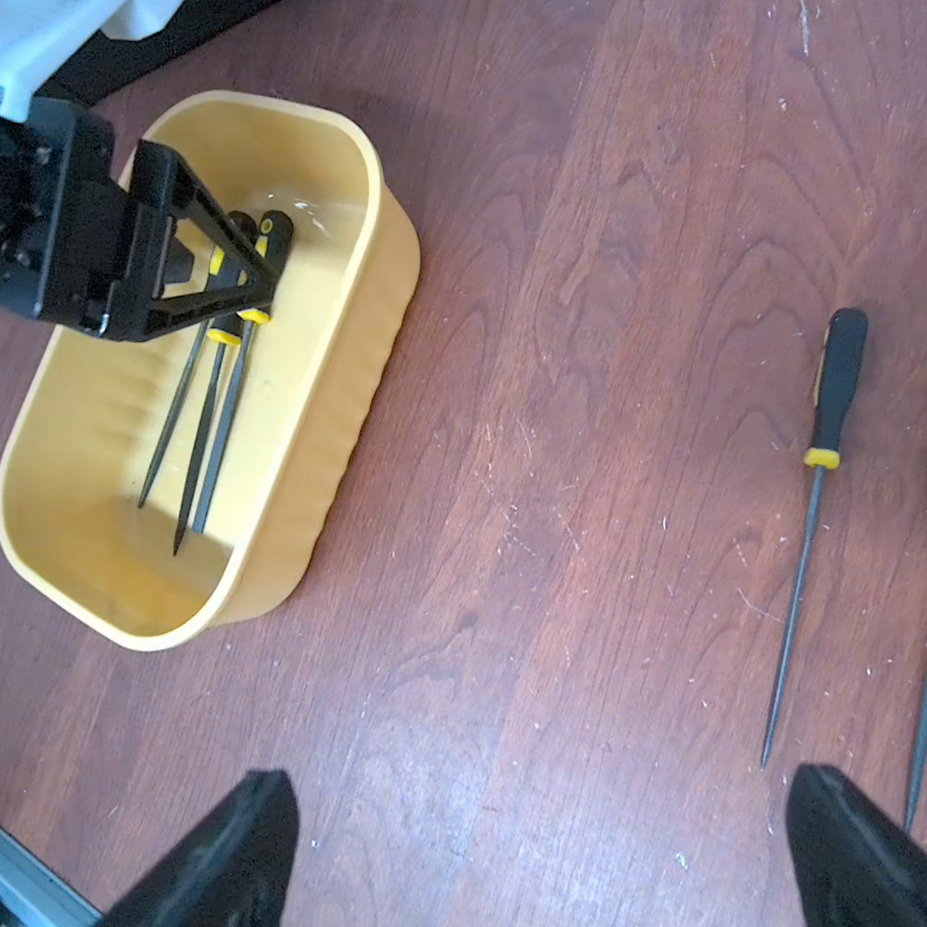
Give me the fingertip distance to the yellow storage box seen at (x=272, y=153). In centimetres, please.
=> roughly 34.9 cm
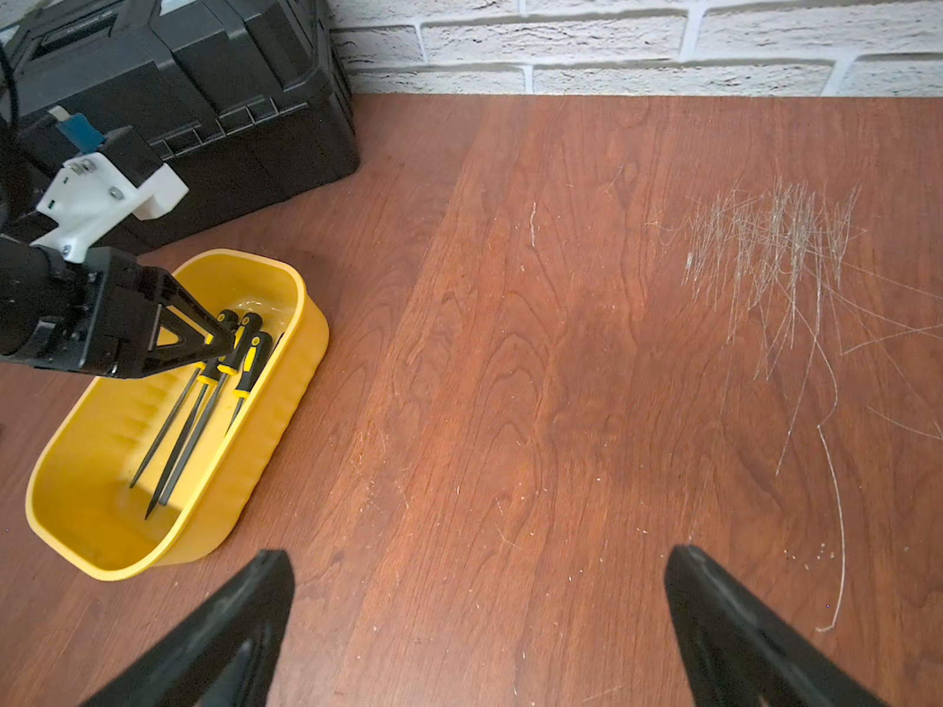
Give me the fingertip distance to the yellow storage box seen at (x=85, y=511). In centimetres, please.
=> roughly 40.4 cm
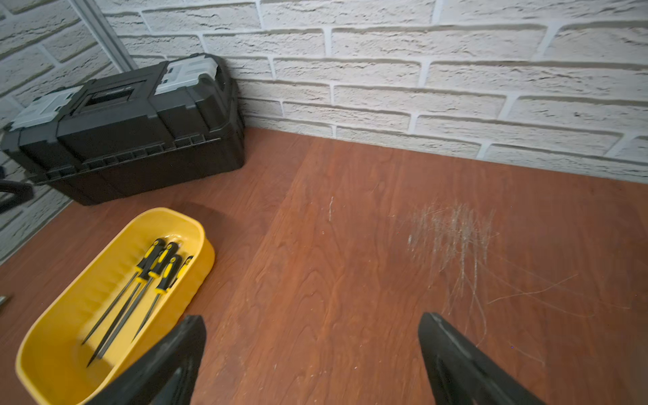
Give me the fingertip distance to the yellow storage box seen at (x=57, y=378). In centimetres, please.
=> roughly 42.4 cm
